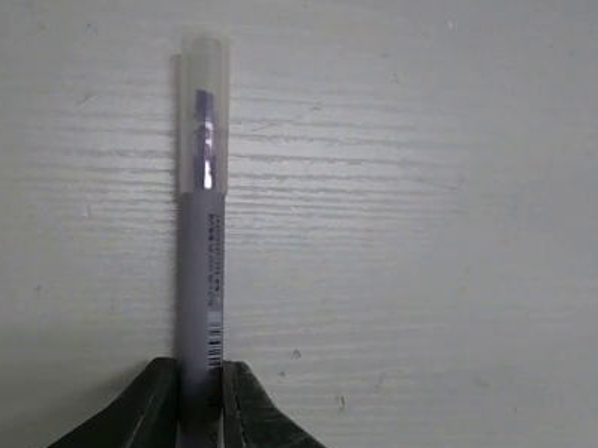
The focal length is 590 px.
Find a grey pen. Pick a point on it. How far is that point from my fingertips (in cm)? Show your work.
Where the fingertips would meet: pixel (198, 372), depth ≈ 14.9 cm
Grey pen: pixel (203, 123), depth ≈ 15.1 cm
Ahead = object depth − fingertip depth = 15.1 − 14.9 = 0.2 cm
Right of the fingertips ≈ 0.1 cm
Down from the fingertips ≈ -6.4 cm
Straight-line distance = √(ahead² + right² + down²) = √(0.2² + 0.1² + (-6.4)²) = 6.4 cm
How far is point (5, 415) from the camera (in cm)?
14.5
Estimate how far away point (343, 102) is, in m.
0.16
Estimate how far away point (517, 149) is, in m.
0.17
